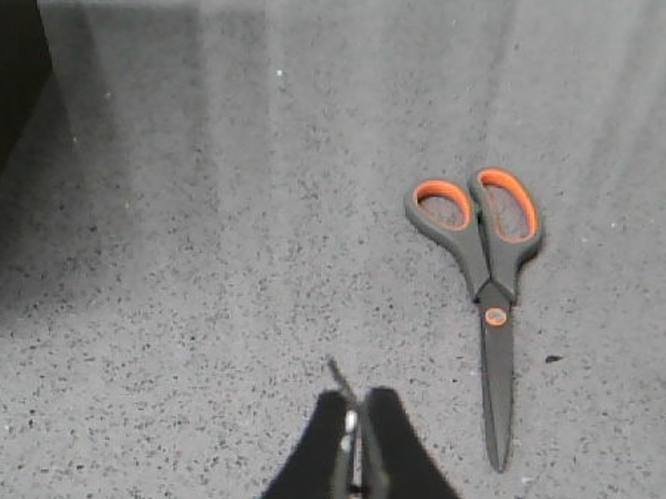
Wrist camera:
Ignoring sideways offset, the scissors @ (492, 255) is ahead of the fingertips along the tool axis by 10.2 in.
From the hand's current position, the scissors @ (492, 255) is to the right.
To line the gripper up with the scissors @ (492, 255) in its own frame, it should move 2.8 in right and 2.8 in down.
